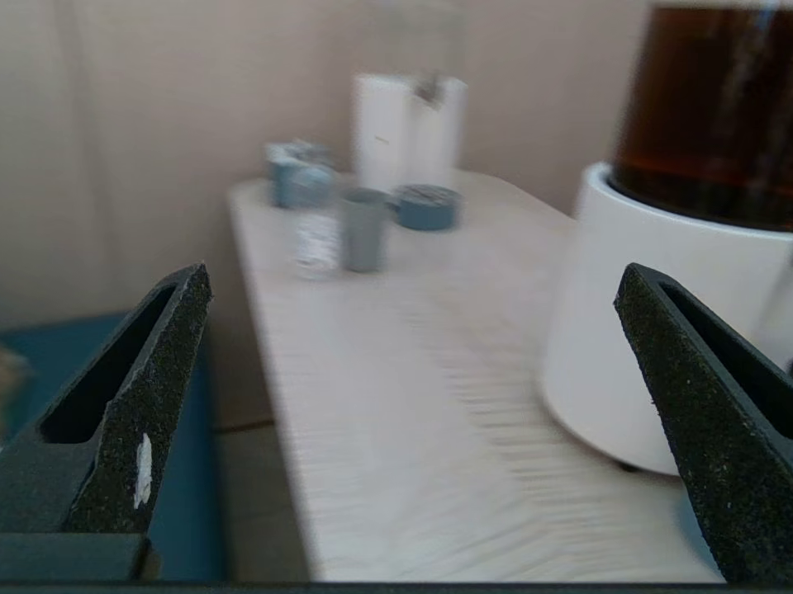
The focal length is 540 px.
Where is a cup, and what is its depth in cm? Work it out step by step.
Location: (364, 211)
Opposite edges: (365, 188), (365, 271)
Apparent size = 271 − 188 = 83 px
Real size ≈ 12.6 cm
Depth = focal length × real size ÷ apparent size = 540 × 12.6 ÷ 83 = 82.0 cm
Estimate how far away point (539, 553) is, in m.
0.409
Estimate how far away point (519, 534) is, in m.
0.423
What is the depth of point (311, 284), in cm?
78.7
